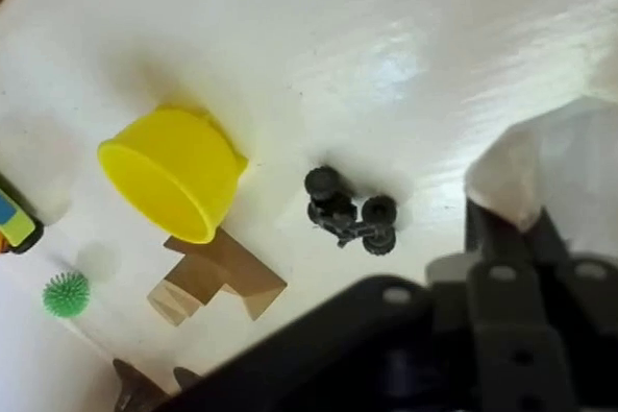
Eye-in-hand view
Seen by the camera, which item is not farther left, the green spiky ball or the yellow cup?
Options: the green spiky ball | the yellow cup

the yellow cup

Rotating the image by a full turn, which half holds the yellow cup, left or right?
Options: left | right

left

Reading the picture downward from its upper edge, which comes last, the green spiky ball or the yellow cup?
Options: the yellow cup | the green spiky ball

the green spiky ball

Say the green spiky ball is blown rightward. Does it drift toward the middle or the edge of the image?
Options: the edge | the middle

the middle

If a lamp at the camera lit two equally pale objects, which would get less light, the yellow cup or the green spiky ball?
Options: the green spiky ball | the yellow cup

the green spiky ball

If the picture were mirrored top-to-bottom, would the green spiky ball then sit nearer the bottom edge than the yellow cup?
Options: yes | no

no

